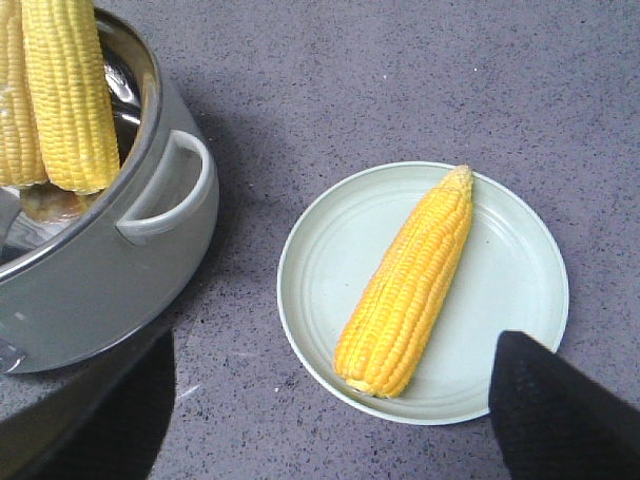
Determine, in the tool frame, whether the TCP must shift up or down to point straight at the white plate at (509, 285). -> Down.
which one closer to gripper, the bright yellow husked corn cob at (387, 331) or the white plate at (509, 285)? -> The bright yellow husked corn cob.
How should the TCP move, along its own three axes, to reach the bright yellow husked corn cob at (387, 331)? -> Right: 3.3 cm, then down: 10.1 cm, then forward: 18.0 cm.
